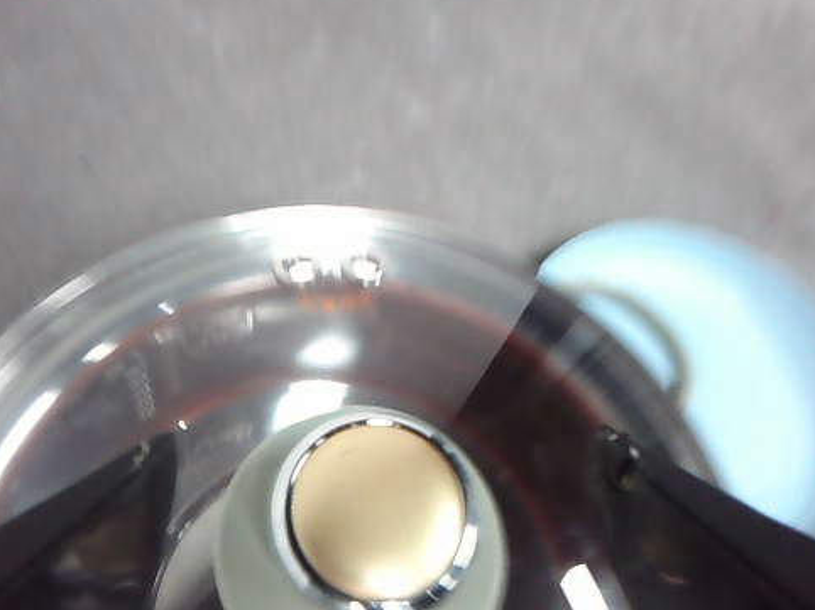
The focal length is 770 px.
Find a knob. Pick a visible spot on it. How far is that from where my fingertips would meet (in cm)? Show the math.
Where the fingertips would meet: at (391, 484), depth ≈ 12.3 cm
Knob: at (374, 511), depth ≈ 16.9 cm
Ahead = object depth − fingertip depth = 16.9 − 12.3 = 4.6 cm
Right of the fingertips ≈ -0.3 cm
Down from the fingertips ≈ 1.7 cm
Total distance = √(ahead² + right² + down²) = √(4.6² + (-0.3)² + 1.7²) = 4.9 cm
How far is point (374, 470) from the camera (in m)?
0.174
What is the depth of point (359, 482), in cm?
17.2
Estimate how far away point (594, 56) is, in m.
0.572
